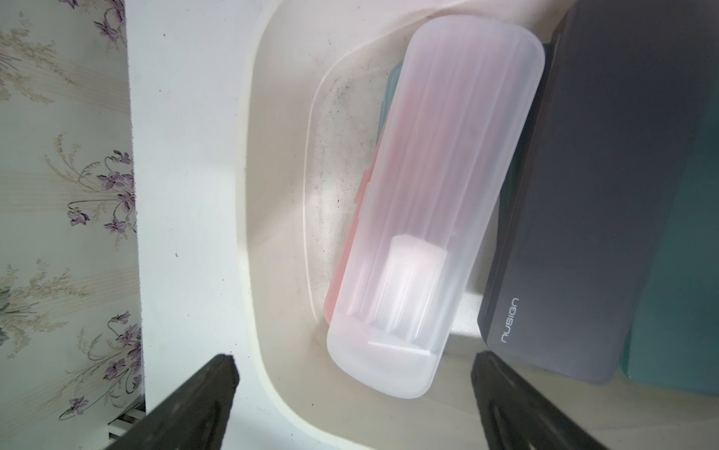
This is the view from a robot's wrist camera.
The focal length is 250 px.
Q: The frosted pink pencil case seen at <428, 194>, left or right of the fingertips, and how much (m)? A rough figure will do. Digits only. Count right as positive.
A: 0.04
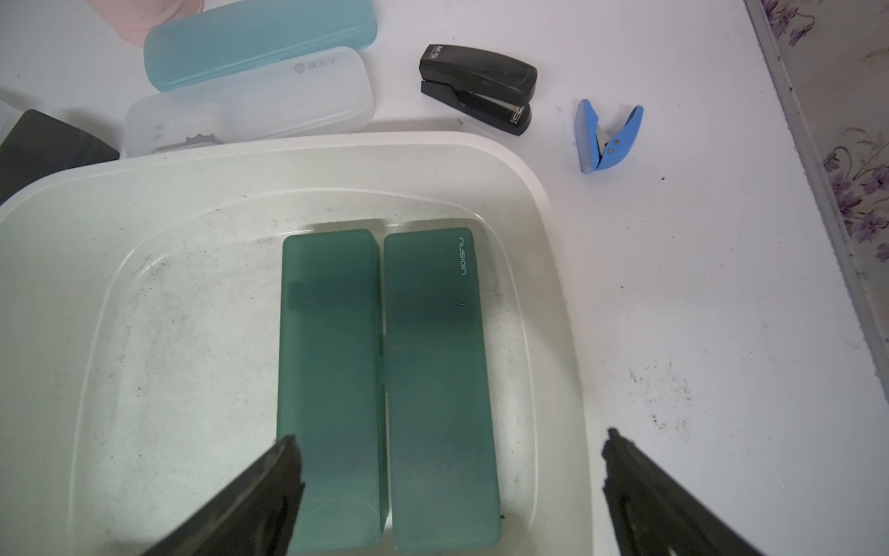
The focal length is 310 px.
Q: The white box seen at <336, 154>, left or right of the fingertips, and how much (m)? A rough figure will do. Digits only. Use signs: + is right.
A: -0.07
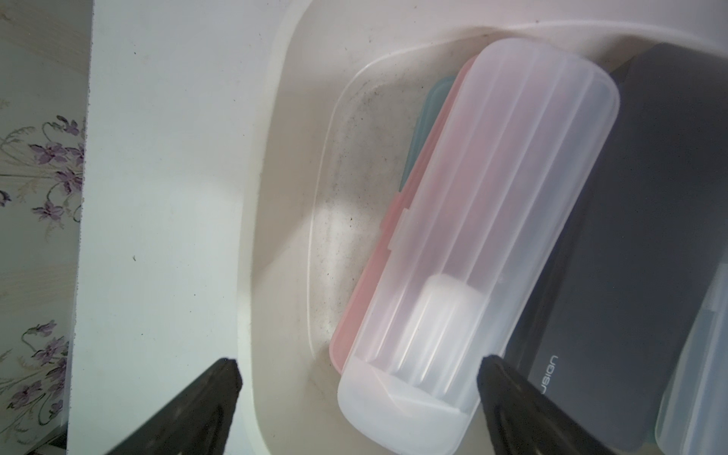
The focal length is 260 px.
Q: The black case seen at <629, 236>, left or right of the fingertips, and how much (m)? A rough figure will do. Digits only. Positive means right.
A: 0.14
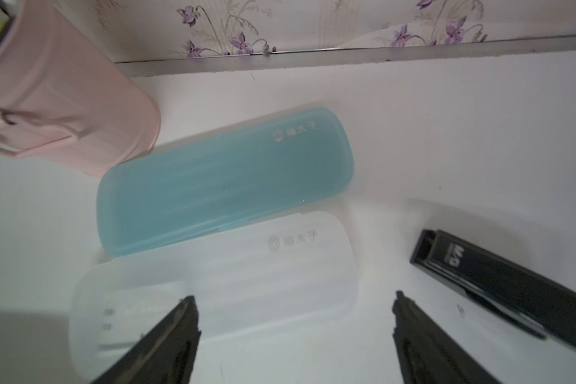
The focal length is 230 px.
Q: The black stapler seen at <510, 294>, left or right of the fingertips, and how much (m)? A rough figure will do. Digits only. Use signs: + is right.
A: 0.14
